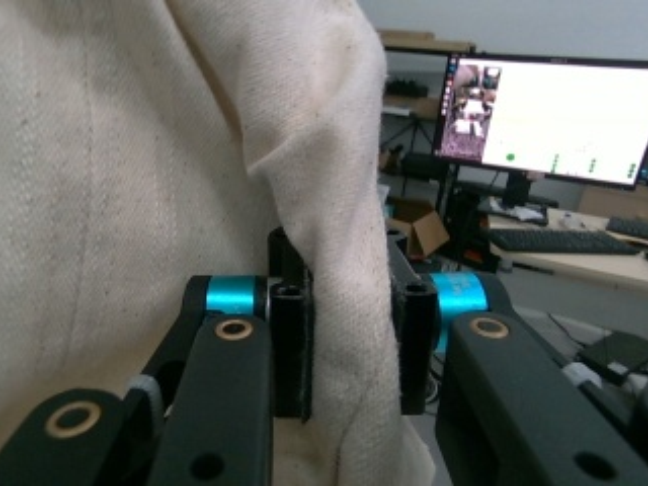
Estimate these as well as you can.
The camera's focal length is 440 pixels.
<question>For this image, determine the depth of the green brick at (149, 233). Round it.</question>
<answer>can't see any green brick</answer>
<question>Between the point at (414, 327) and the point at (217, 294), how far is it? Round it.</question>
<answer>4 cm</answer>
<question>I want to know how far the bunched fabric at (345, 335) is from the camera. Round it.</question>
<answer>8 cm</answer>
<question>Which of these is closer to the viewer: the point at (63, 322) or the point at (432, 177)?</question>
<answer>the point at (63, 322)</answer>
